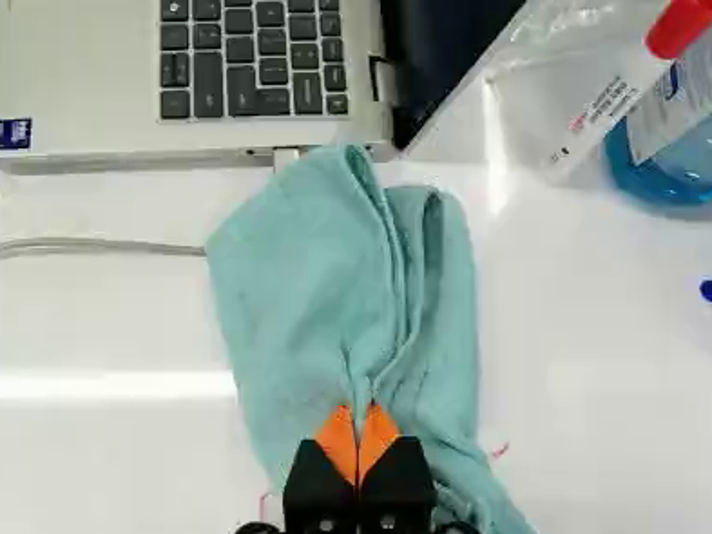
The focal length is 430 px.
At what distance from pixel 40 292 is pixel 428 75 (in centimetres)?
22.9

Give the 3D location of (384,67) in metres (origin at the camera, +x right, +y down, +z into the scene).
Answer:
(0.017, -0.113, 0.278)

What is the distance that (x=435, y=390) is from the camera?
19.4 cm

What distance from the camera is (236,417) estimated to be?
0.687 ft

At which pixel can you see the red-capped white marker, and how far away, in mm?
[627, 89], 205 mm

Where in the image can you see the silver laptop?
[86, 26]

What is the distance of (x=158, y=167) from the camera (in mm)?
254

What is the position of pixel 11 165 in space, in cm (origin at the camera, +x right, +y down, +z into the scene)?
(-18.6, -5.4, 24.6)

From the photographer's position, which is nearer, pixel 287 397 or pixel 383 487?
pixel 383 487

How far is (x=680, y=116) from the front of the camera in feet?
0.743

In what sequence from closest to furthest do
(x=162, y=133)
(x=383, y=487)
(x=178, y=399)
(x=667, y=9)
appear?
(x=383, y=487)
(x=667, y=9)
(x=178, y=399)
(x=162, y=133)

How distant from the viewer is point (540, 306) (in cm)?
24.4

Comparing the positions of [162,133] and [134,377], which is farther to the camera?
[162,133]

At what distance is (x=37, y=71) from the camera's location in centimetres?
25.7

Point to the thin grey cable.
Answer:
(86, 245)

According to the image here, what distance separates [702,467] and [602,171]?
0.179m

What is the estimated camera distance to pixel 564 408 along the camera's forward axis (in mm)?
224

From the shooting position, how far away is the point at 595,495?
20.8cm

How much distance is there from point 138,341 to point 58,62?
0.162 meters

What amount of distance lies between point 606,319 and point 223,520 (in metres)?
0.231

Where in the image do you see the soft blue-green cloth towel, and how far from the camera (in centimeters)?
[321,306], 19.9 centimeters
